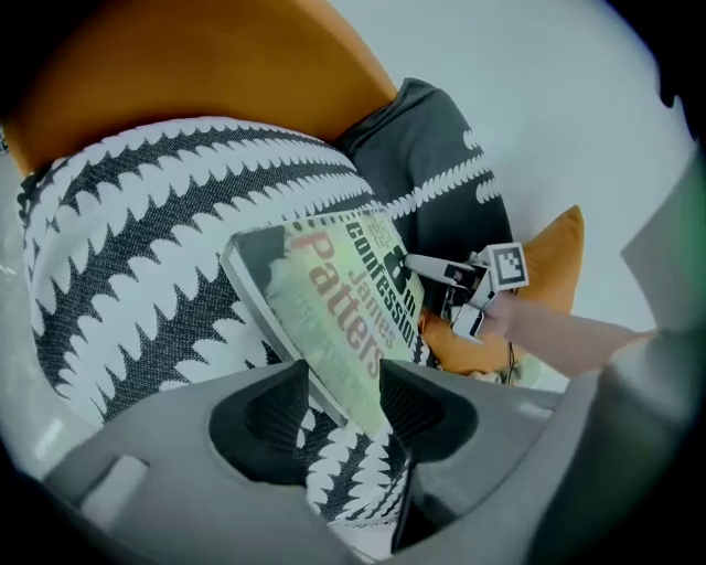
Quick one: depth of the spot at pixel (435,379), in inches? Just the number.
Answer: 2.6
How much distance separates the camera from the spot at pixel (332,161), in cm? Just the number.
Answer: 26.2
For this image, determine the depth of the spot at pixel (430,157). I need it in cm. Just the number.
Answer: 31.3
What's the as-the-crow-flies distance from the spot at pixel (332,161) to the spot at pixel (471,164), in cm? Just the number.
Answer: 33.0
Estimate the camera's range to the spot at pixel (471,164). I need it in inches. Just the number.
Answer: 11.9
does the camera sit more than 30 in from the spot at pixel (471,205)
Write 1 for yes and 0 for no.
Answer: 0
